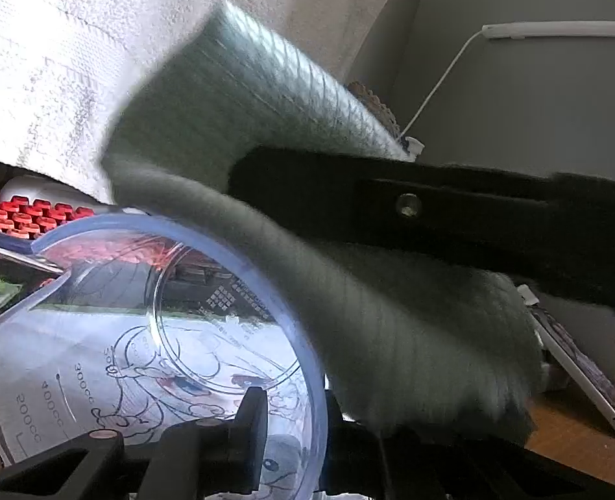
### how much farther is point (89, 160) compared to point (58, 290)
A. 24.9 centimetres B. 50.8 centimetres C. 103.6 centimetres D. 211.4 centimetres
A.

### In this picture, how far from the camera is point (598, 89)?
A. 98.9 centimetres B. 46.4 centimetres C. 21.7 centimetres D. 210.9 centimetres
B.

### Who is nearer to the camera, point (421, 28) or point (208, 119)?
A. point (421, 28) B. point (208, 119)
B.

### How far into the scene is point (228, 31), counting from the camera?
A. 14.4 centimetres B. 10.0 centimetres
B.

### What is the depth value of point (182, 429)?
A. 2.5 centimetres B. 4.9 centimetres C. 1.3 centimetres D. 9.3 centimetres
D.

### So how far is point (421, 28) from point (228, 31)?
A. 66.9 centimetres B. 103.0 centimetres C. 43.5 centimetres
A.

